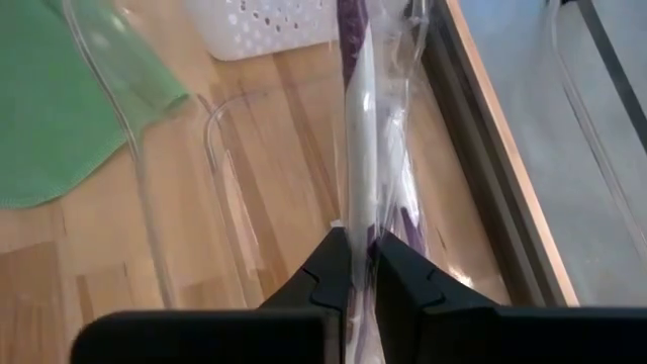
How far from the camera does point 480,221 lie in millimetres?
197

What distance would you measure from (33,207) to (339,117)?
172 mm

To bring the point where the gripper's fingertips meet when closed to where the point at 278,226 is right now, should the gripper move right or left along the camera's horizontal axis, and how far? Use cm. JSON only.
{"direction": "left", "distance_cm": 3.9}

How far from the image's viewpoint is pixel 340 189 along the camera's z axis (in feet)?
0.629

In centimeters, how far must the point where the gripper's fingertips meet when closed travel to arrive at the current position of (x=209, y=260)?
10.3

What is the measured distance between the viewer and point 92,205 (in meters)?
0.173

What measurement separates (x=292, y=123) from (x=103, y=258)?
125mm

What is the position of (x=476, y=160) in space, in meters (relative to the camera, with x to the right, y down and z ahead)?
(0.089, -0.013, 0.198)

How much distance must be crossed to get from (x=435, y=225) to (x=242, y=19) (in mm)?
154

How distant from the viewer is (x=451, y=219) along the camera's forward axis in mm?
196

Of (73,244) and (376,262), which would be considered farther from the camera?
(73,244)

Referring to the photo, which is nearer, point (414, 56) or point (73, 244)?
point (73, 244)

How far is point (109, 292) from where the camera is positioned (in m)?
0.166

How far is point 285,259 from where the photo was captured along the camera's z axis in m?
0.181

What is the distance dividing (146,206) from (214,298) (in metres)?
0.062

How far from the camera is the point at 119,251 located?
0.171 m

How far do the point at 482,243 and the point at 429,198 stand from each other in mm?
41

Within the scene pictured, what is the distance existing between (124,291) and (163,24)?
0.155m

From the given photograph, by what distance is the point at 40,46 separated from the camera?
175mm

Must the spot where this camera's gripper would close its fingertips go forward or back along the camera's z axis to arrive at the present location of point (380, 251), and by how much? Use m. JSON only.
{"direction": "back", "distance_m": 0.026}

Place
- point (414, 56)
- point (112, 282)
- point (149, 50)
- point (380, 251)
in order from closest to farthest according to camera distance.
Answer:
point (380, 251) → point (112, 282) → point (149, 50) → point (414, 56)

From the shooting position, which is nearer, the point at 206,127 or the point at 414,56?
the point at 206,127

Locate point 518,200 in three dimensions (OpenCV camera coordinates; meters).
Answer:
(0.108, 0.011, 0.187)

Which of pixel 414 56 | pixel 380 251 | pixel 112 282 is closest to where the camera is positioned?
pixel 380 251

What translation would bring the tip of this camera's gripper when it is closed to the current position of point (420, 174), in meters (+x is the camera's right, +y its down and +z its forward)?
(0.045, -0.023, 0.091)

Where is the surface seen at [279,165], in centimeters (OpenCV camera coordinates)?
(-2.9, -0.9, 19.1)

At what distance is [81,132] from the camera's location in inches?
6.89
